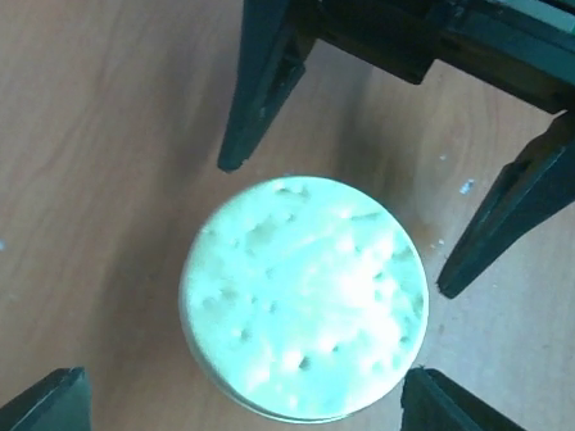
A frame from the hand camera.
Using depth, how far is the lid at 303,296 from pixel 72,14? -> Roughly 21.5 cm.
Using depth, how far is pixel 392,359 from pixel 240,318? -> Roughly 5.1 cm.
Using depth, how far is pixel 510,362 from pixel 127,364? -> Roughly 17.5 cm.
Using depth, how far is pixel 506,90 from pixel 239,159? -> Roughly 10.2 cm.
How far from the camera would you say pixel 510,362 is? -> Roughly 24.1 cm.
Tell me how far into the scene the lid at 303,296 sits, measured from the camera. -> Depth: 16.8 cm.
